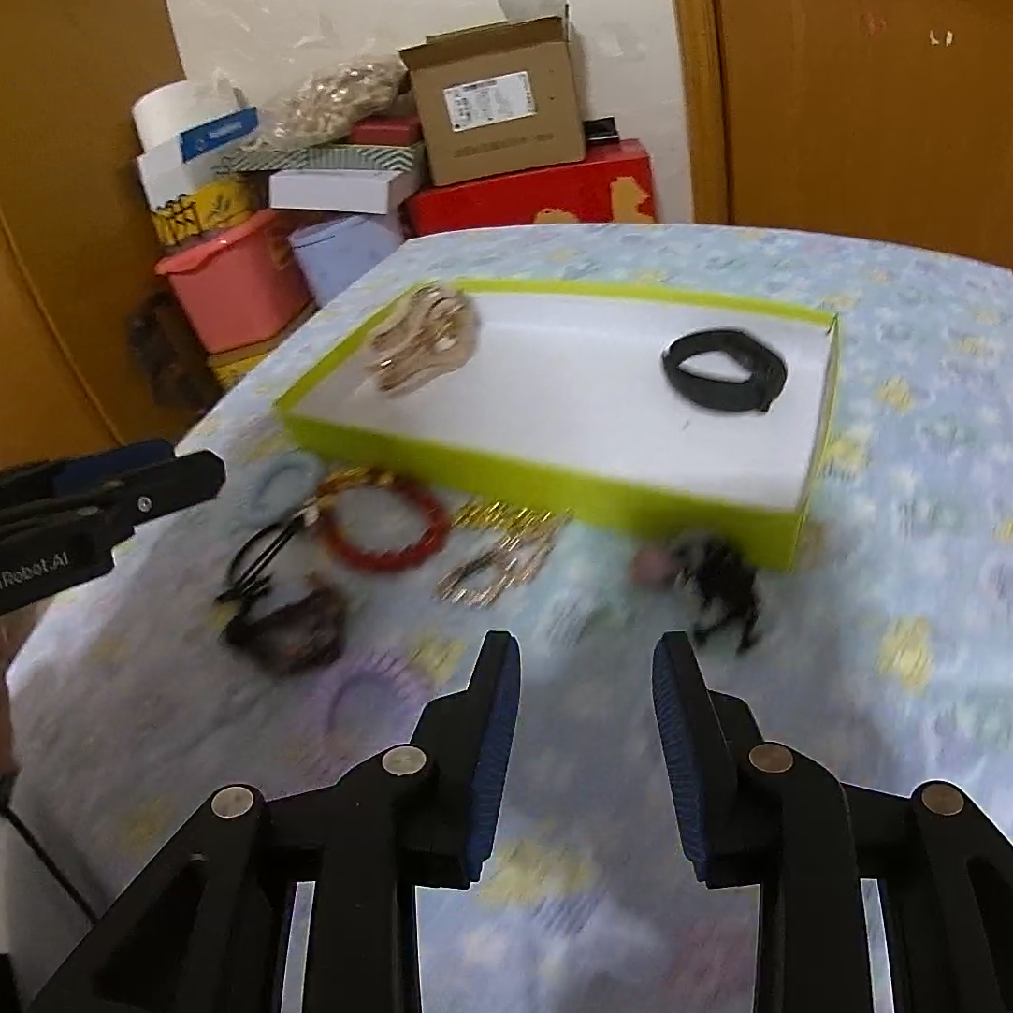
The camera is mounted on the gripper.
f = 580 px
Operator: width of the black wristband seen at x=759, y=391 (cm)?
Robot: 6.1 cm.
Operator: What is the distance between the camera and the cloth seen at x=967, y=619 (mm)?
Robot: 177 mm.
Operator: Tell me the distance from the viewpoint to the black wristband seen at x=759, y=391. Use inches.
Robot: 10.4 in.
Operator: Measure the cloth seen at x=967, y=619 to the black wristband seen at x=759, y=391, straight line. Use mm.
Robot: 143 mm.
